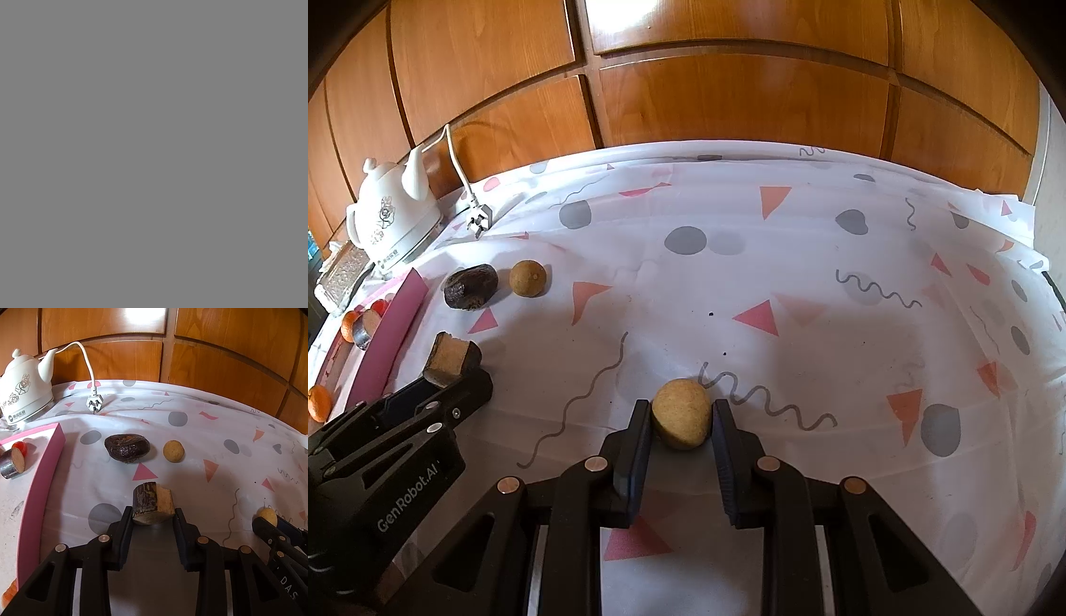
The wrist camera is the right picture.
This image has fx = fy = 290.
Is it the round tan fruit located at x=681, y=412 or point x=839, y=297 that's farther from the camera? point x=839, y=297
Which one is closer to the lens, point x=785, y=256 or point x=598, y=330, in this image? point x=598, y=330
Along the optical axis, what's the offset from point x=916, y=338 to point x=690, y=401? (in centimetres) -2.2
